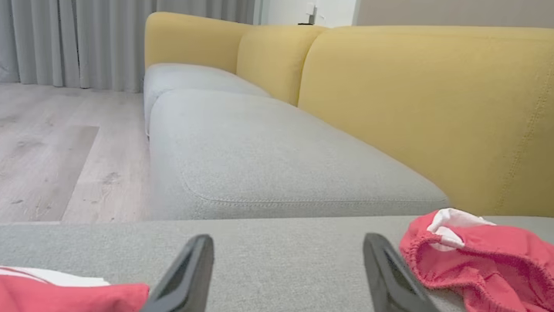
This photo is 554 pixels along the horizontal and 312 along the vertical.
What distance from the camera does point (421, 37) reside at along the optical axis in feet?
3.410

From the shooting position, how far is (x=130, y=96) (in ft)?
10.709

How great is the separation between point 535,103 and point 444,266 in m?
0.536

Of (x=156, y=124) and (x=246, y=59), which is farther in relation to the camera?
(x=246, y=59)

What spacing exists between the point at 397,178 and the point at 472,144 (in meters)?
0.178

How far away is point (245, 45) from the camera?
2.597 meters

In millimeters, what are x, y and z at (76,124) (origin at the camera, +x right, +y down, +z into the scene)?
(-1122, -171, 2191)

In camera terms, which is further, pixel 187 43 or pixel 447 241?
pixel 187 43

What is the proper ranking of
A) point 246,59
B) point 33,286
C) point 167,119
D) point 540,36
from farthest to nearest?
point 246,59 > point 167,119 > point 540,36 > point 33,286

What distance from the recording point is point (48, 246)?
0.334 metres

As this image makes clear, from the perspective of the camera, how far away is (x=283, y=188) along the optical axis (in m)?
0.640

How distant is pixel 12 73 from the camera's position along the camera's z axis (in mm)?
3202

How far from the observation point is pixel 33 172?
1447 mm

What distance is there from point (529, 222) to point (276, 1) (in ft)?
9.263

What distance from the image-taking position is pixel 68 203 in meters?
1.226

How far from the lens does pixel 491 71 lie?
775 mm

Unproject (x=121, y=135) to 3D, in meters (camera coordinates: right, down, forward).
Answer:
(-0.833, -0.105, 2.091)

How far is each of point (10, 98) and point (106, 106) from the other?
626 mm

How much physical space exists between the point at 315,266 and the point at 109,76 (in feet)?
11.621

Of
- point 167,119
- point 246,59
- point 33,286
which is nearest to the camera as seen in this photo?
point 33,286

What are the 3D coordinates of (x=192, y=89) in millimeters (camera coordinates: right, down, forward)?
(-326, -254, 1538)

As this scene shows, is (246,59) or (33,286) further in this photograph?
(246,59)

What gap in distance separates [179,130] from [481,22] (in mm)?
961
